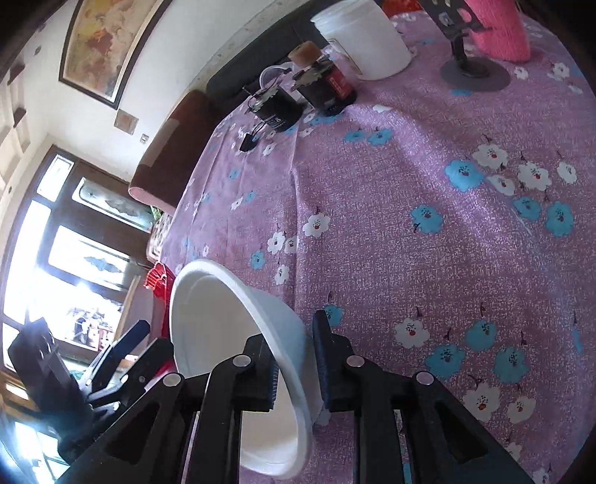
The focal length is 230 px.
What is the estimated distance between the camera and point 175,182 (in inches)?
49.95

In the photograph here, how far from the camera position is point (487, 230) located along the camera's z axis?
3.66 inches

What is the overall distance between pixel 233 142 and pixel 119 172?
3308mm

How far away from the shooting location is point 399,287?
0.130 meters

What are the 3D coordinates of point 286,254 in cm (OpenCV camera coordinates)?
(-0.7, -0.3, 20.5)

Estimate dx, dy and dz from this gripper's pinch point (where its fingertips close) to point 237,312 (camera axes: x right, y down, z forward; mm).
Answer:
(-42, 3, 30)

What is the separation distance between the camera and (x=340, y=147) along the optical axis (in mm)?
201

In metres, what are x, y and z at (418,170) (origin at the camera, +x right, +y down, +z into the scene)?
(0.090, -0.063, 0.141)

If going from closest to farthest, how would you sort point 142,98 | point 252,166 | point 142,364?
point 142,364
point 252,166
point 142,98

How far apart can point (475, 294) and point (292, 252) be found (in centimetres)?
14.7

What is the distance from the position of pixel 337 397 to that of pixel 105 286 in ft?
11.136

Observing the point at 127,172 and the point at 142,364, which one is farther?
the point at 127,172

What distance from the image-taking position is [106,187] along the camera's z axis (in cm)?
233.2

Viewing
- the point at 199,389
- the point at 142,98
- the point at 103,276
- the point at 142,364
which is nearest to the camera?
the point at 199,389

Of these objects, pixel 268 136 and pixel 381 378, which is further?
pixel 268 136

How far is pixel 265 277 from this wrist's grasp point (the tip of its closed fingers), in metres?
0.091

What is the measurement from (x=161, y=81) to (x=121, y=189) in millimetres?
1949

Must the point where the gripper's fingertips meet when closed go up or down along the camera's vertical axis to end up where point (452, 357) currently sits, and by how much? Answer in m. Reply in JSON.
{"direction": "down", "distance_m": 0.018}

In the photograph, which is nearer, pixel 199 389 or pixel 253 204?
pixel 199 389

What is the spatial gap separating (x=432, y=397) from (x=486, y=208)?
0.333 feet

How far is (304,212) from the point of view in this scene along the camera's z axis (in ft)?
0.677

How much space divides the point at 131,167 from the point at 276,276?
3372 mm

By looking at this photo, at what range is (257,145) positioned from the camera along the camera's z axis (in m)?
0.341

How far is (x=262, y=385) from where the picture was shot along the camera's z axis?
0.070 m

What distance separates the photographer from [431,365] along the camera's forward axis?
100mm

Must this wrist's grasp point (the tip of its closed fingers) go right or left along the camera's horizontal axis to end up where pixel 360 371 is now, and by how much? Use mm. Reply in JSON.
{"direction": "right", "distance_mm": 22}

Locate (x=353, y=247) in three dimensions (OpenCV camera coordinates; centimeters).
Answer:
(4.3, -0.7, 16.2)
